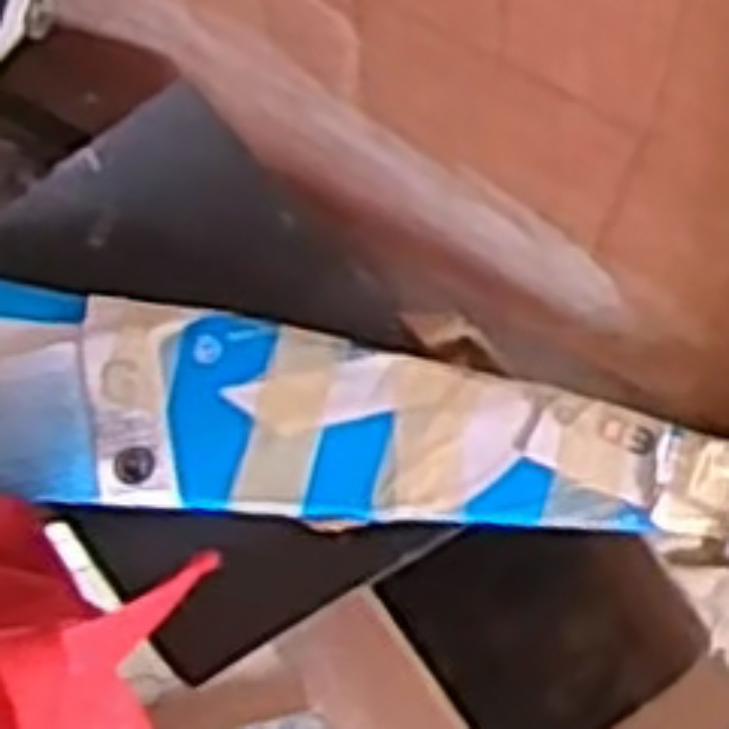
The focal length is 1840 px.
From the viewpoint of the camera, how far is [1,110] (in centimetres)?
77.3

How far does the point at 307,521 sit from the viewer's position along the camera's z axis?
0.643 metres

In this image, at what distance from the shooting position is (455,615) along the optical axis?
2.311ft

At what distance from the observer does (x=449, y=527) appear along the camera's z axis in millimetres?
645

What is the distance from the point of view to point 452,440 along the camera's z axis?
0.649m

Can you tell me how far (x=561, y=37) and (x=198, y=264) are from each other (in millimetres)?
219

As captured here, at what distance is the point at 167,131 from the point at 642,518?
24.9 cm

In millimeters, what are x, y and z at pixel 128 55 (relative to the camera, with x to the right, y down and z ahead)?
(-104, -136, 816)

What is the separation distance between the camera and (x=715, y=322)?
0.662 metres

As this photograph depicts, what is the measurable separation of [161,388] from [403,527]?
4.00 inches

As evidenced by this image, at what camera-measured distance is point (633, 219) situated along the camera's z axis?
2.098 feet

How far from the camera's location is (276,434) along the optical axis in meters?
0.656

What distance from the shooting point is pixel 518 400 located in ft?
2.155

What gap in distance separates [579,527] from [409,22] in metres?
0.184

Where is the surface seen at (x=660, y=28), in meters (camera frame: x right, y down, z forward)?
(0.089, -0.101, 0.542)

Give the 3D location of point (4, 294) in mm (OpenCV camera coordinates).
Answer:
(-139, -27, 726)

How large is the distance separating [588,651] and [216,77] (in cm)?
27.1
